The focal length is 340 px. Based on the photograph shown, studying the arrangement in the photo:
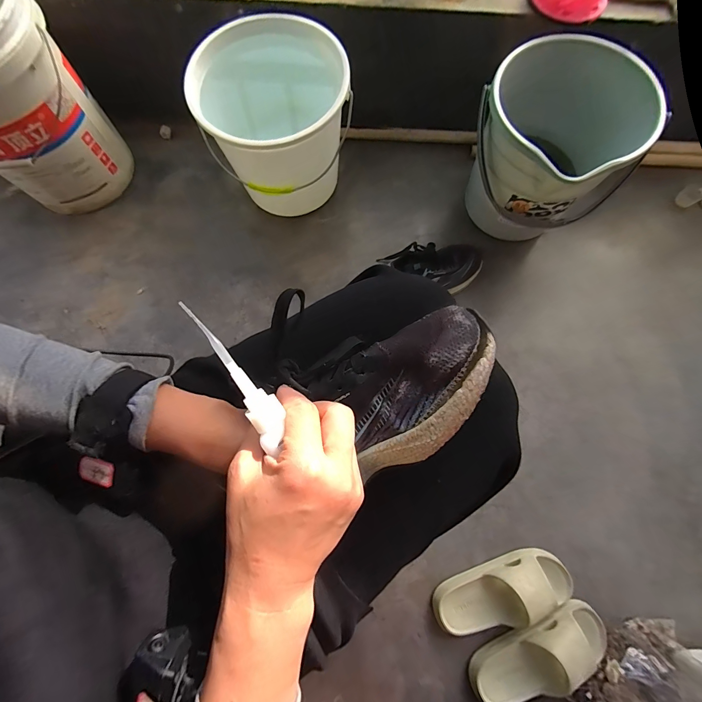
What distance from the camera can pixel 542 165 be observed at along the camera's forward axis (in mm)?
579

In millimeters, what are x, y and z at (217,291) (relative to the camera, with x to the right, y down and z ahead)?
(-318, -142, 799)

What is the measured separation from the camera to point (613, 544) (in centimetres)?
65.6

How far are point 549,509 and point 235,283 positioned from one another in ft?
2.770

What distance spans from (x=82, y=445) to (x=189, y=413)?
0.226ft

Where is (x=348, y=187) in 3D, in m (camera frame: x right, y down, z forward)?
(-0.007, -0.422, 0.865)

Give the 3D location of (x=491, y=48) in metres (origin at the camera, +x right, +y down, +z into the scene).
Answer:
(0.299, -0.643, 0.711)

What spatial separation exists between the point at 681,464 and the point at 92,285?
1.349 m

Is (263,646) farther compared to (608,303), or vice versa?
(608,303)

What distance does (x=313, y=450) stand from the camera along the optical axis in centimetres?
18.9

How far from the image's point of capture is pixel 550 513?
674 mm

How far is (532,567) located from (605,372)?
43.1 centimetres

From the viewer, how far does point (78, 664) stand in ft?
0.646

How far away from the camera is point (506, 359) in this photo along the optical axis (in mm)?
756

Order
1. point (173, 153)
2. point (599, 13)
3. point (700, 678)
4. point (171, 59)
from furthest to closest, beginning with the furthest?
point (173, 153), point (171, 59), point (599, 13), point (700, 678)

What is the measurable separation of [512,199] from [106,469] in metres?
0.784

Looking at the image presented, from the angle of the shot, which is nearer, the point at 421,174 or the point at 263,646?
the point at 263,646

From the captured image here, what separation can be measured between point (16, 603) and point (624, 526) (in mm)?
893

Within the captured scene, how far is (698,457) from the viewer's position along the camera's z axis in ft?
2.229

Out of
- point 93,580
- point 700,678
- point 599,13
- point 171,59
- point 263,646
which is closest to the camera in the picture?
point 263,646

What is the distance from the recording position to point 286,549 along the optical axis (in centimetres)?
18.2

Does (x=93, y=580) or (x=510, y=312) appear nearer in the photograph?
(x=93, y=580)

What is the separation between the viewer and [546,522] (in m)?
0.668
